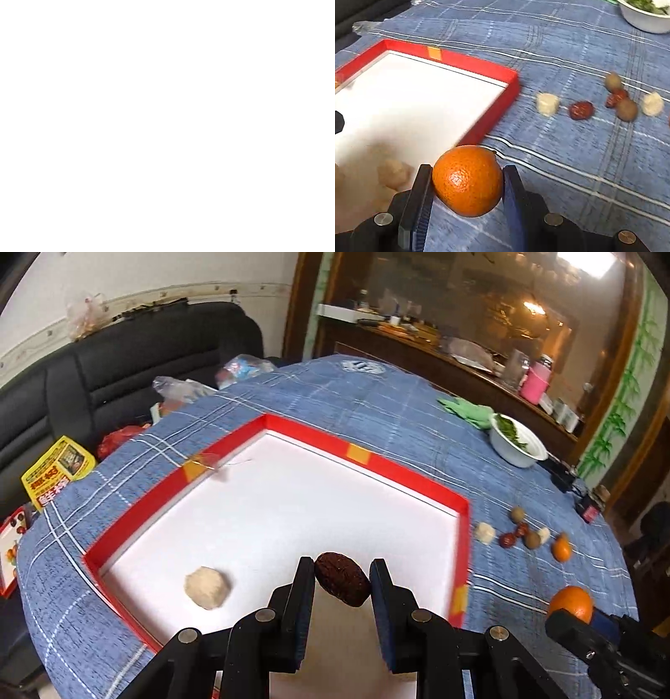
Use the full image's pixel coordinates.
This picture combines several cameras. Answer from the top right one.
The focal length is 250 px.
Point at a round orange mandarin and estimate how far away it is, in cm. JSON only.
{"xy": [468, 185], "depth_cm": 9.8}
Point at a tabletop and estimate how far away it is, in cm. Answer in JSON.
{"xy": [632, 214], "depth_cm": 15.5}
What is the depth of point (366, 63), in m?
0.389
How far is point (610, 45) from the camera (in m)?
0.308
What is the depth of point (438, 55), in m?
0.340
